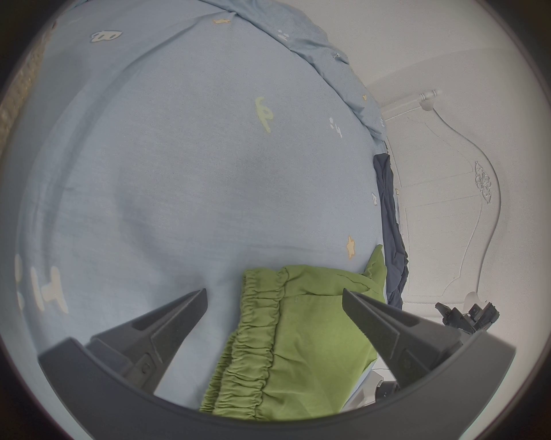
Q1. The spot at [404, 297] is how far from the spot at [304, 191]? (Unit: centimetres)
A1. 95.9

Q2. the camera and the spot at [404, 297] more than 30 cm apart?
A2. Yes.

Q3. I'd like to know how much farther the spot at [268, 210] is than the spot at [192, 311] from where the camera is. (Unit: centimetres)
A3. 6.0

Q4. Which lies at a shorter distance from the camera: the spot at [304, 191] or the spot at [166, 158]?
A4. spot at [166, 158]

Q5. The spot at [213, 297] is how far from the camera? (Unit: centimetres)
A5. 8.8

